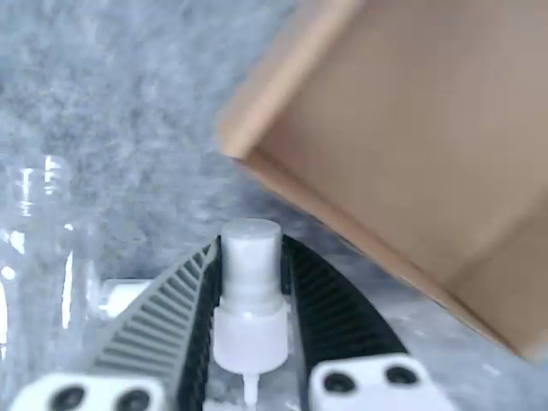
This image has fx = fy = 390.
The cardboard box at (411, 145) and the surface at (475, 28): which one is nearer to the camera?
the surface at (475, 28)
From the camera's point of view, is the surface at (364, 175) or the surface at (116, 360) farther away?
the surface at (364, 175)
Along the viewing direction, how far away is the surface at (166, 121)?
around 6 inches
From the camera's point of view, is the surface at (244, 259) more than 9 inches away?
no
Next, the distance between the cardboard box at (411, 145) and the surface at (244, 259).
around 3 inches
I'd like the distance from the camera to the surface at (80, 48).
around 5 inches
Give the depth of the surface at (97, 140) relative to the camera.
around 6 inches
